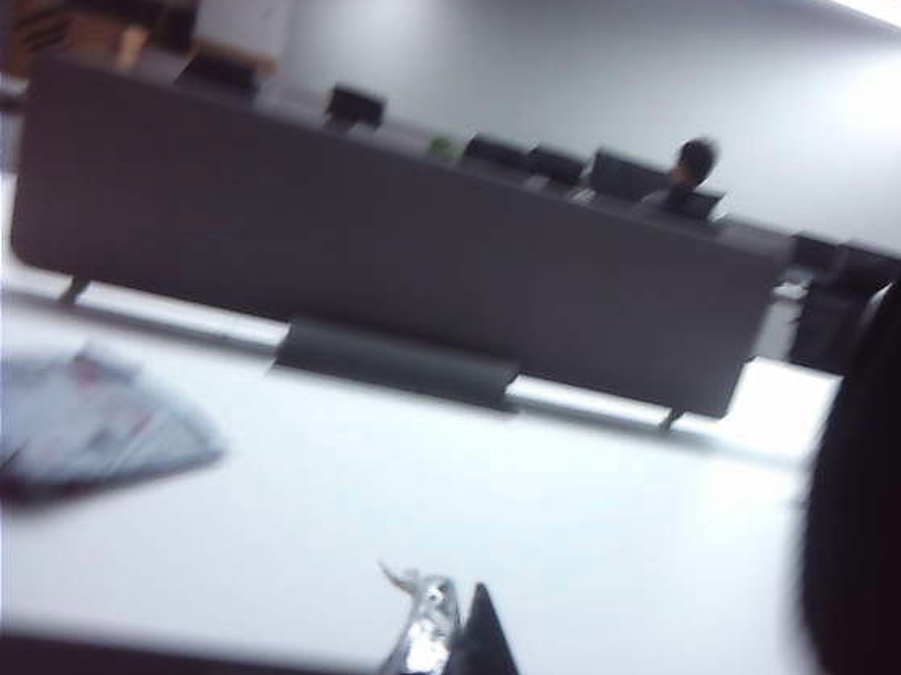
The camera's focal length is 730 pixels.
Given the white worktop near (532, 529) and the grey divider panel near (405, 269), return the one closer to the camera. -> the white worktop
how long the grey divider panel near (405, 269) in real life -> 48.5 in
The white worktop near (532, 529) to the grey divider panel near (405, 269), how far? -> 21.2 in
